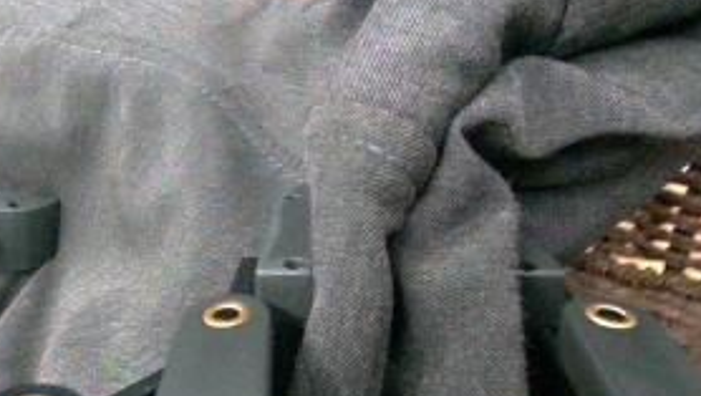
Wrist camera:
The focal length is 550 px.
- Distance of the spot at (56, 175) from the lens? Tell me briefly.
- Along the camera's viewing axis, the spot at (56, 175) is 5.7 in out.
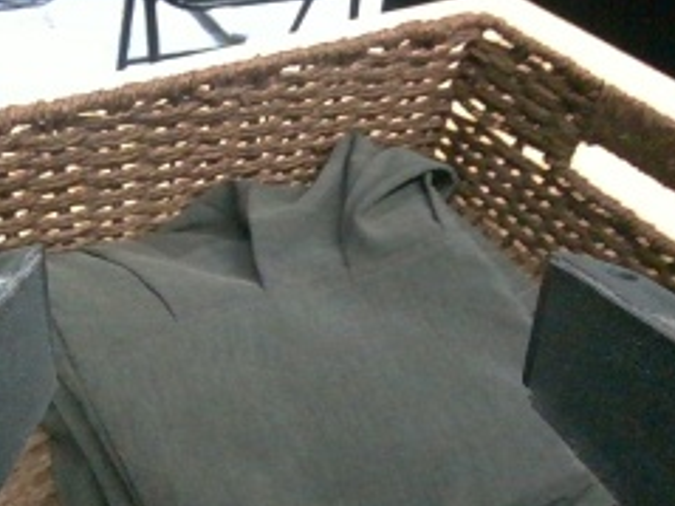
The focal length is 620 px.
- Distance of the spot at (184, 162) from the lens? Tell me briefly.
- Along the camera's viewing axis, the spot at (184, 162) is 11.7 in out.
